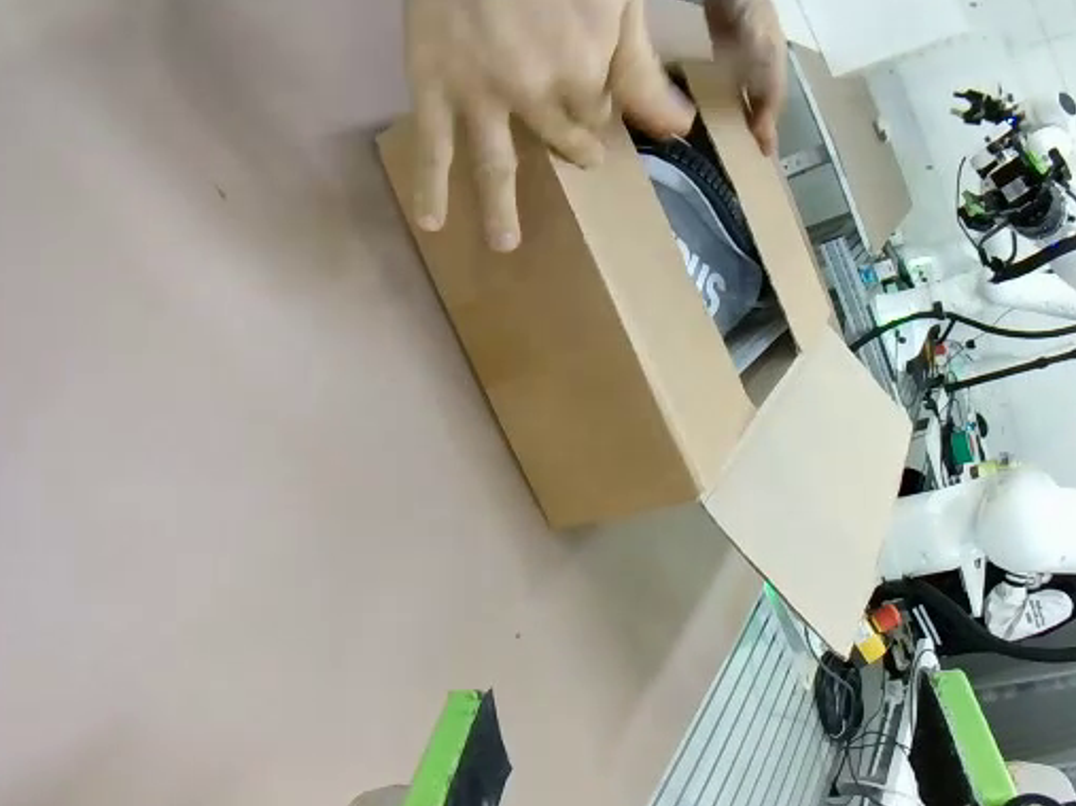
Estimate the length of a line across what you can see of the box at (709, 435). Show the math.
Actual span ≈ 26.9 cm
Edge pixels: (568, 165), (805, 618)
Apparent span = √((805 - 568)² + (618 - 165)²) = 511 px
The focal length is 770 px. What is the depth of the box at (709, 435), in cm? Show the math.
Distance from the camera = focal length · actual span / apparent span = 770 · 26.9 / 511 = 40.5 cm
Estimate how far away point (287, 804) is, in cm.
27.0
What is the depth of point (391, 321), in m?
0.378
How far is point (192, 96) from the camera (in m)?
0.286
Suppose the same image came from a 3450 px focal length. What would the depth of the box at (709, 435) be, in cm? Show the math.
Distance from the camera = focal length · actual span / apparent span = 3450 · 26.9 / 511 = 181.6 cm
